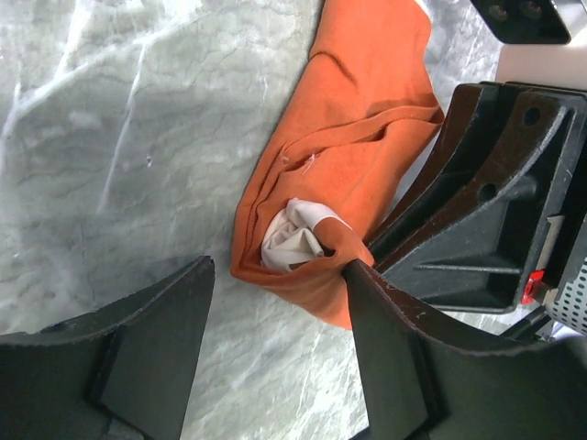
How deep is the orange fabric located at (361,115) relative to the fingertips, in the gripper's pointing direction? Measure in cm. I'd say 7.6 cm.
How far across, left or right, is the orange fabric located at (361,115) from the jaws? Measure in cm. 4.0 cm right or so.
